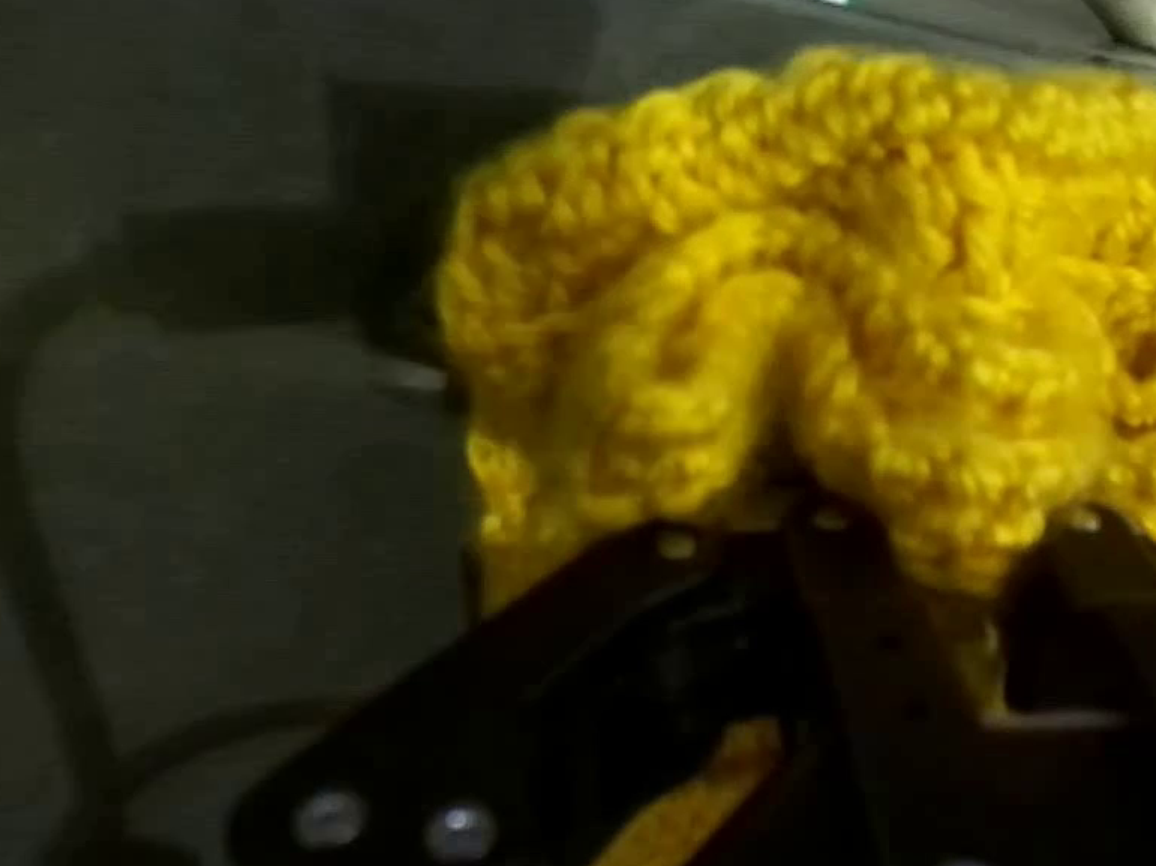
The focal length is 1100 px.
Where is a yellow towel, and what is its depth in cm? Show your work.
Pixel: (873, 268)
Edges: (880, 55), (895, 550)
Size in the image = sqrt((895 - 880)^2 + (550 - 55)^2) = 495 px
Physical size ≈ 6.0 cm
Distance from the camera = focal length * physical size / size in the image = 1100 * 6.0 / 495 = 13.3 cm
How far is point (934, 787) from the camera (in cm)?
7.7
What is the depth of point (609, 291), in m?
0.13
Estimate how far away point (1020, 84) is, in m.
0.14
